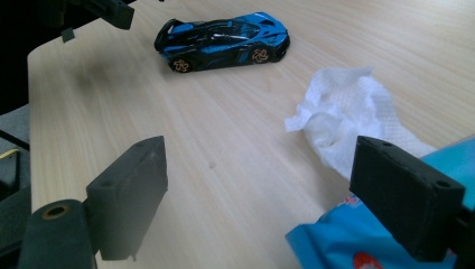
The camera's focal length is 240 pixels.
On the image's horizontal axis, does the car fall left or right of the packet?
left
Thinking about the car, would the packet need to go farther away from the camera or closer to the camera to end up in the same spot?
farther
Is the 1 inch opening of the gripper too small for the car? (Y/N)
Y.
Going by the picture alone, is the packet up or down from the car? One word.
down
